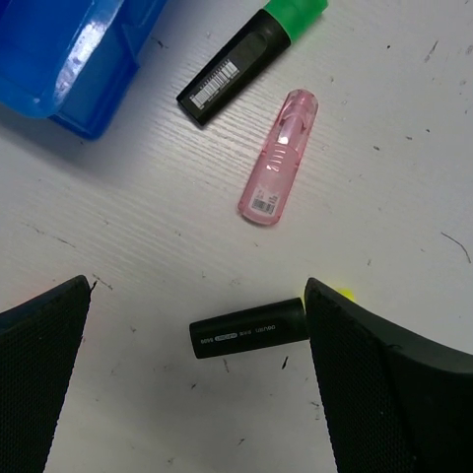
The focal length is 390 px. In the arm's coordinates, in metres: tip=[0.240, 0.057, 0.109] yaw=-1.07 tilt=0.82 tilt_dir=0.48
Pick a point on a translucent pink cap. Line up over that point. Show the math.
Translucent pink cap: pixel (263, 201)
Spot straight below the gripper: (200, 258)
Error right in the picture ~ 0.038 m
Error up in the picture ~ 0.036 m
Picture right, in the arm's axes = (cos(yaw), sin(yaw)) = (cos(-1.07), sin(-1.07)) = (0.480, -0.877)
Picture up, in the arm's axes = (-sin(yaw), cos(yaw)) = (0.877, 0.480)
Move = error right * picture right + error up * picture up = 0.038 * (0.480, -0.877) + 0.036 * (0.877, 0.480) = (0.050, -0.016) m
New position = tip + move = (0.240, 0.057) + (0.050, -0.016) = (0.290, 0.041) m
Length of the move = sqrt(0.050**2 + (-0.016)**2) = 0.052 m
Lined up already (within 0.02 m)? 0.052 >= 0.02, so no
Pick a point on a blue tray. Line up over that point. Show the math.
Blue tray: pixel (46, 61)
Spot straight below the gripper: (200, 258)
Error right in the picture ~ -0.094 m
Error up in the picture ~ 0.120 m
Picture right, in the arm's axes = (cos(yaw), sin(yaw)) = (cos(-1.07), sin(-1.07)) = (0.480, -0.877)
Picture up, in the arm's axes = (-sin(yaw), cos(yaw)) = (0.877, 0.480)
Move = error right * picture right + error up * picture up = -0.094 * (0.480, -0.877) + 0.120 * (0.877, 0.480) = (0.060, 0.140) m
New position = tip + move = (0.240, 0.057) + (0.060, 0.140) = (0.300, 0.197) m
Length of the move = sqrt(0.060**2 + 0.140**2) = 0.152 m
Lined up already (within 0.02 m)? 0.152 >= 0.02, so no
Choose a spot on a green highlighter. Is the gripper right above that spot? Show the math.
Green highlighter: pixel (278, 25)
Spot straight below the gripper: (200, 258)
Error right in the picture ~ 0.044 m
Error up in the picture ~ 0.138 m
Picture right, in the arm's axes = (cos(yaw), sin(yaw)) = (cos(-1.07), sin(-1.07)) = (0.480, -0.877)
Picture up, in the arm's axes = (-sin(yaw), cos(yaw)) = (0.877, 0.480)
Move = error right * picture right + error up * picture up = 0.044 * (0.480, -0.877) + 0.138 * (0.877, 0.480) = (0.142, 0.028) m
New position = tip + move = (0.240, 0.057) + (0.142, 0.028) = (0.382, 0.085) m
Length of the move = sqrt(0.142**2 + 0.028**2) = 0.145 m
Lined up (within 0.02 m)? 0.145 >= 0.02, so no
